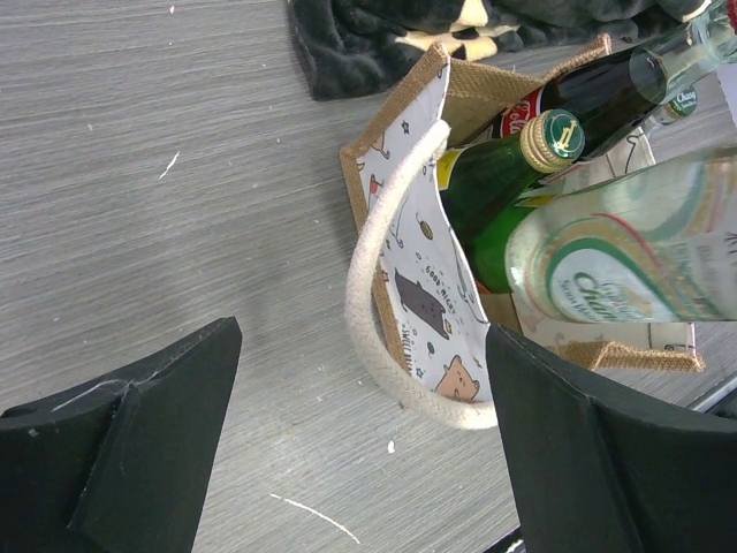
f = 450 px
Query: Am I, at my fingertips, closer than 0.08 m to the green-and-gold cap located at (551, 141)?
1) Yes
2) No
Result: 2
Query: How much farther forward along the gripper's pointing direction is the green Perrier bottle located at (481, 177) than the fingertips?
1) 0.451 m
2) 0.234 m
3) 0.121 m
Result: 3
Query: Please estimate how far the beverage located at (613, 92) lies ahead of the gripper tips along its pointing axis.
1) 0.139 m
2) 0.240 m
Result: 1
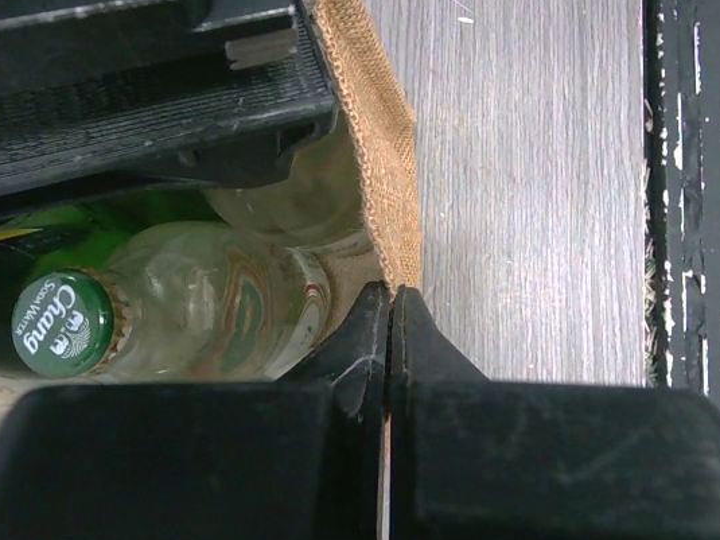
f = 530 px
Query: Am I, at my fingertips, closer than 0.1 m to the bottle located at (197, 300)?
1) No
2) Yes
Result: 2
